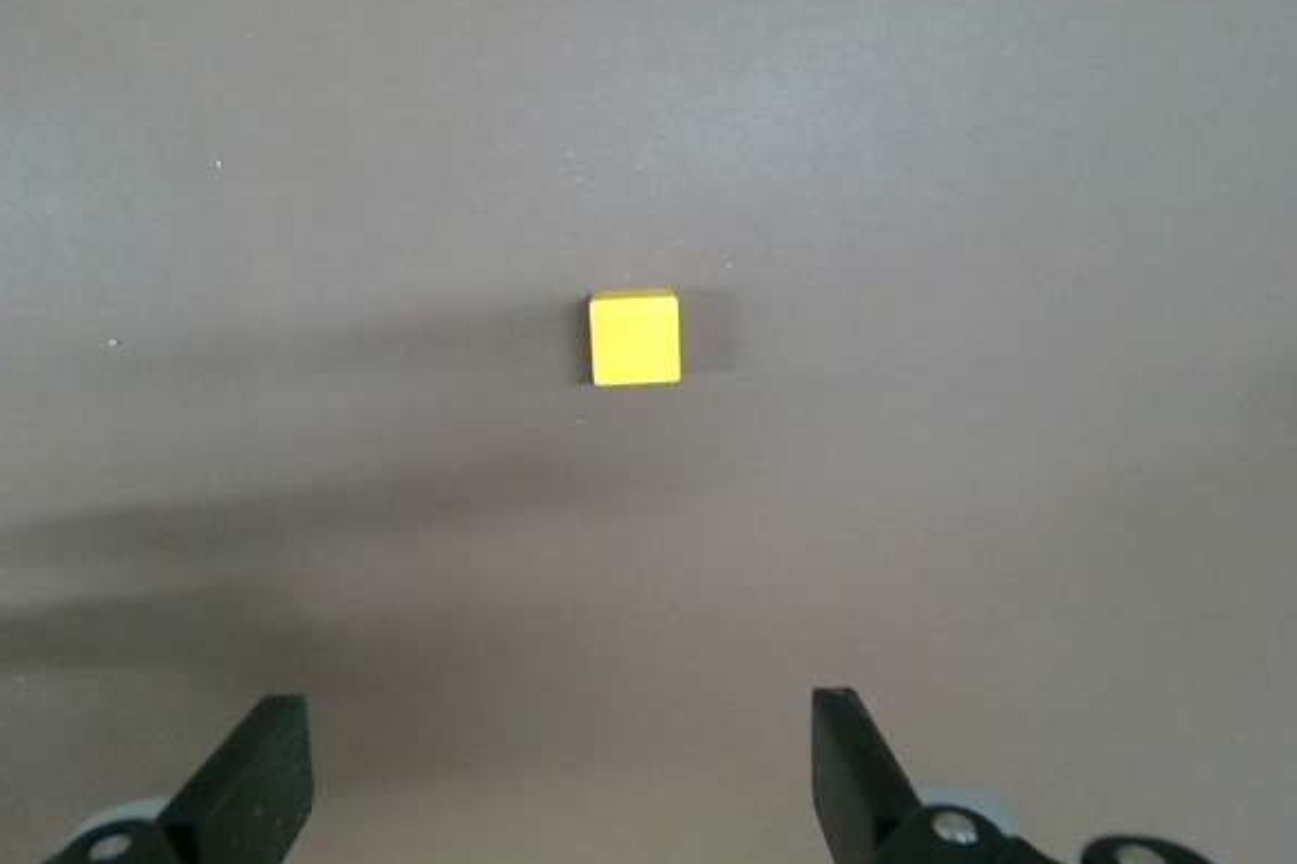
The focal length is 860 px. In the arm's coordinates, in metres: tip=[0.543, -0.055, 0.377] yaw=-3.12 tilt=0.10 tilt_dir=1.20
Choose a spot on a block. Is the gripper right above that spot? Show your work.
Block: pixel (635, 336)
Spot straight below the gripper: (615, 373)
Gap right in the image: about 0.012 m
Gap up in the image: about 0.022 m
Image right, in the arm's axes = (cos(yaw), sin(yaw)) = (cos(-3.12), sin(-3.12)) = (-1.000, -0.022)
Image up, in the arm's axes = (-sin(yaw), cos(yaw)) = (0.022, -1.000)
Move = gap right * image right + gap up * image up = 0.012 * (-1.000, -0.022) + 0.022 * (0.022, -1.000) = (-0.012, -0.022) m
Target = tip + move = (0.543, -0.055) + (-0.012, -0.022) = (0.531, -0.077) m
Distance to move = sqrt((-0.012)^2 + (-0.022)^2) = 0.025 m
Lined up (within 0.02 m)? 0.025 >= 0.02, so no
